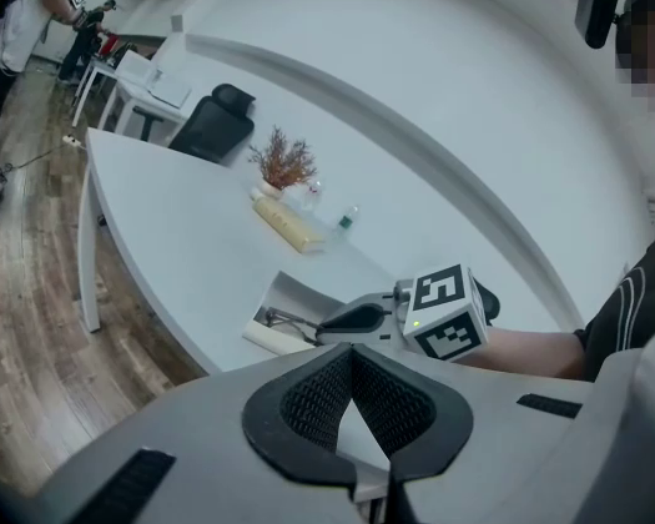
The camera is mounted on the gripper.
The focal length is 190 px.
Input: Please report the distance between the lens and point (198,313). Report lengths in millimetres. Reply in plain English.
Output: Point (198,313) is at a depth of 189 mm.
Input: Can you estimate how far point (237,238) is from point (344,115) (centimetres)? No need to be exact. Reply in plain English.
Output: The distance from point (344,115) to point (237,238) is 106 cm.
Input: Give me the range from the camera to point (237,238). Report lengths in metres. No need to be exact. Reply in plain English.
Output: In this image, the depth of point (237,238) is roughly 0.37 m.
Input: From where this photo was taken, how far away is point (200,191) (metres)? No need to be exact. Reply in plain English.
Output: The range from the camera to point (200,191) is 0.41 m.
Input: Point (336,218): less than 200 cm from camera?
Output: Yes.
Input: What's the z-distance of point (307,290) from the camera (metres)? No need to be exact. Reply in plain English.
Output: Relative to the camera, point (307,290) sits at a depth of 0.27 m.
